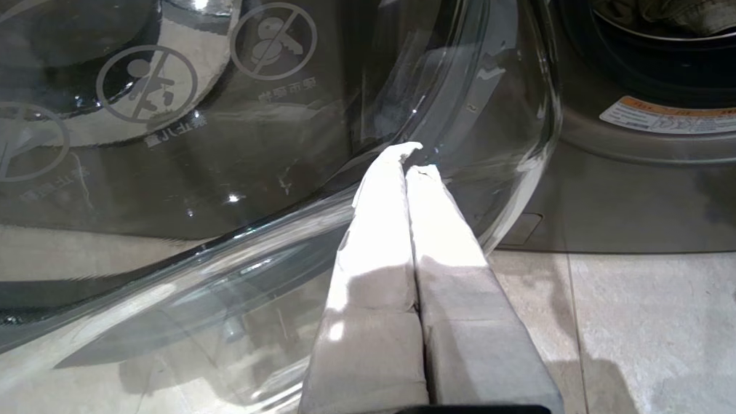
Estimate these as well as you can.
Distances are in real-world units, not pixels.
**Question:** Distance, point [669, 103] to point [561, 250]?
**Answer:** 325 millimeters

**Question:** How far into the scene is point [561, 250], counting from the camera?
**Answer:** 793 millimeters

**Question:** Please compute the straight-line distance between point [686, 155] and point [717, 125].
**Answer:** 44 millimeters

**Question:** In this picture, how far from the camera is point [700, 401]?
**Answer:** 702 millimeters

